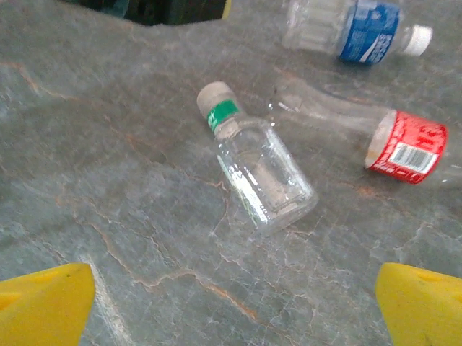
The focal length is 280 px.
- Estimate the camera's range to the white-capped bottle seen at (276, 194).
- 237 mm
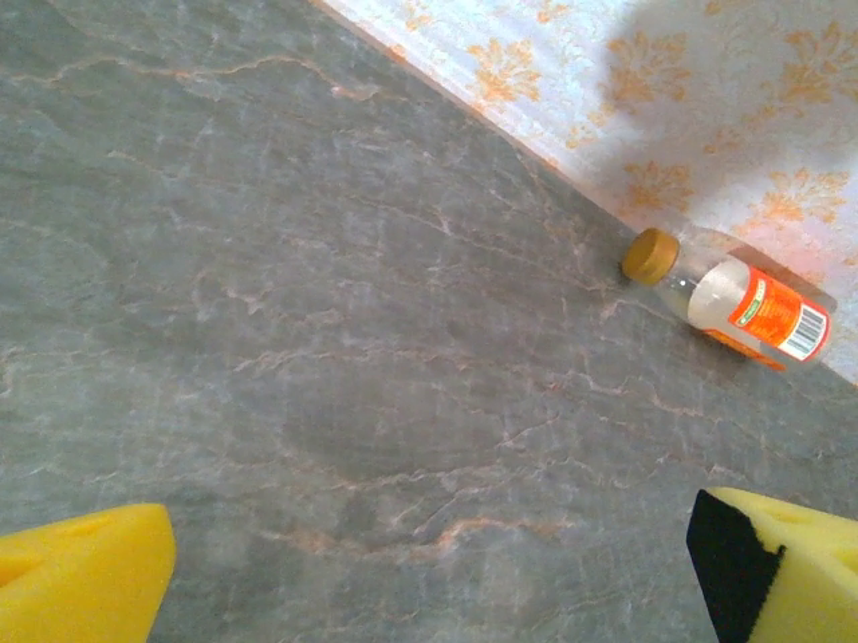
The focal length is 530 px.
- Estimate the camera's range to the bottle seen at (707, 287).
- 382 mm
